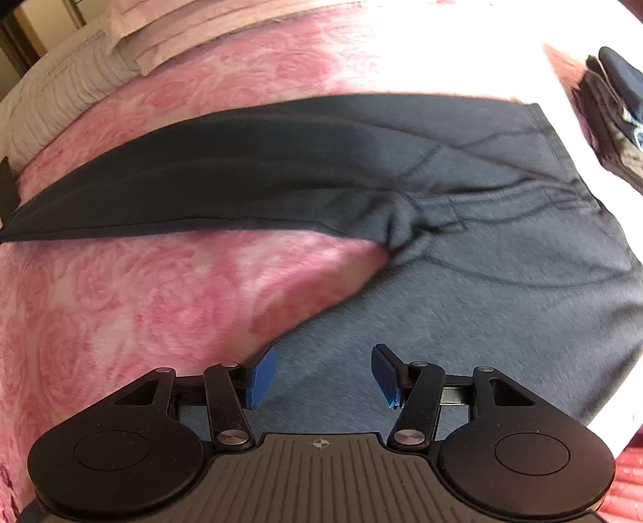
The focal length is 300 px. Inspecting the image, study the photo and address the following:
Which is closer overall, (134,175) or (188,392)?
(188,392)

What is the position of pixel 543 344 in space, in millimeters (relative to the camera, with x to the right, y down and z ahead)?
(168, 45, 175)

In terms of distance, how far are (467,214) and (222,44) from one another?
1.536ft

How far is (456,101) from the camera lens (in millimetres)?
277

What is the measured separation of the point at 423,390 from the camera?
7.8cm

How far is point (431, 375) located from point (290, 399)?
12.5 centimetres

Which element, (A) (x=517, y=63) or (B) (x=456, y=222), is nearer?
(B) (x=456, y=222)

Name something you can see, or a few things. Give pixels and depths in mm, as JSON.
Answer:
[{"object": "pink rose-patterned blanket", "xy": [120, 305], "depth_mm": 237}]

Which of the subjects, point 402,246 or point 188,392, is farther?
point 402,246

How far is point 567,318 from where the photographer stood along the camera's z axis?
178 millimetres

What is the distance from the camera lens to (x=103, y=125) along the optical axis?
342mm

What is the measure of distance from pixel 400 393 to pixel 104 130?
516 millimetres

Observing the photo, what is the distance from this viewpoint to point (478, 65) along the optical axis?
0.307 m

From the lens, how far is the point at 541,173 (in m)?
0.228

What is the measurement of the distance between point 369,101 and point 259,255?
21.3 centimetres

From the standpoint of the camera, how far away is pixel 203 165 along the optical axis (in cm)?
27.5

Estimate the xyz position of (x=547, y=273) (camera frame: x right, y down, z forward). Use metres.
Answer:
(0.184, -0.008, 0.191)

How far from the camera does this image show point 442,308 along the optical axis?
0.623 ft
